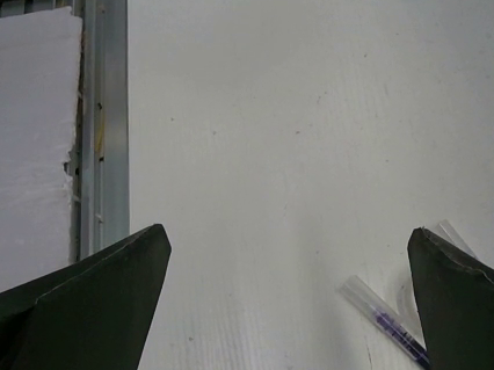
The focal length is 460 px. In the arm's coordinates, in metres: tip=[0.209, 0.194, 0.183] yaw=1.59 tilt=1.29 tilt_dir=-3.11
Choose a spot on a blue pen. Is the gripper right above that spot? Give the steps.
Blue pen: pixel (356, 291)
Going straight down, the gripper lands at: (306, 312)
Gap right in the image ≈ 0.033 m
Gap up in the image ≈ 0.013 m
Image right, in the arm's axes = (cos(yaw), sin(yaw)) = (cos(1.59), sin(1.59)) = (-0.019, 1.000)
Image up, in the arm's axes = (-sin(yaw), cos(yaw)) = (-1.000, -0.019)
Move = gap right × image right + gap up × image up = 0.033 × (-0.019, 1.000) + 0.013 × (-1.000, -0.019) = (-0.014, 0.033) m
New position = tip + move = (0.209, 0.194) + (-0.014, 0.033) = (0.195, 0.227) m
Distance to move = √((-0.014)² + 0.033²) = 0.036 m
Lined up (within 0.02 m)? 0.036 ≥ 0.02, so no
